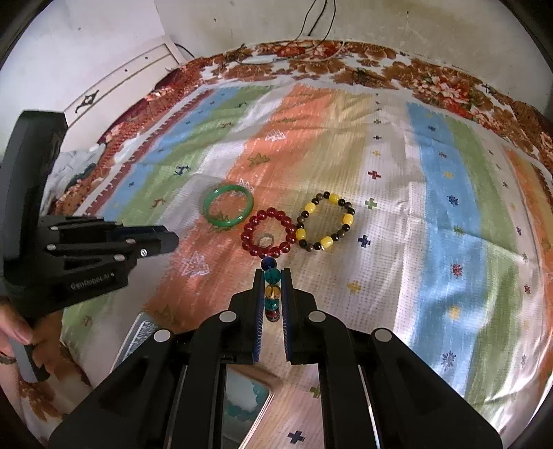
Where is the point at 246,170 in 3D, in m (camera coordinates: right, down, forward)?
(-0.048, -0.093, 0.340)

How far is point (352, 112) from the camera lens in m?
0.396

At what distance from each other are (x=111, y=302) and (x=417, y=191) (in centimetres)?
47.8

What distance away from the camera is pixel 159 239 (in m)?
0.148

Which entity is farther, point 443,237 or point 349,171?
point 349,171

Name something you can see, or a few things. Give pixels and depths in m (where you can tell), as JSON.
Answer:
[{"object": "metal-rimmed box", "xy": [242, 402], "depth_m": 0.154}, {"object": "white cabinet", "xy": [118, 81]}]

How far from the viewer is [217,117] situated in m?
0.468

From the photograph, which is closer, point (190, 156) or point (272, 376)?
point (272, 376)

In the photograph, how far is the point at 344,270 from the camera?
224 millimetres

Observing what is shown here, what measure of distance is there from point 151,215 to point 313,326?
0.338m

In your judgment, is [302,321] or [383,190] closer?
[302,321]

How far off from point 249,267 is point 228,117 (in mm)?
383

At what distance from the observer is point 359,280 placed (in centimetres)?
21.4

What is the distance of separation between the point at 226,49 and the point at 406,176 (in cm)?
106.0

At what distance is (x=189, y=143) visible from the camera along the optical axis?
41.8 cm

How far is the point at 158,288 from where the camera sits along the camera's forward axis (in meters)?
0.240

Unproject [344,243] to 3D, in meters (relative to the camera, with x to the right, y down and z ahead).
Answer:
(0.080, 0.020, 0.241)

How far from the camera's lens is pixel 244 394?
6.26 inches
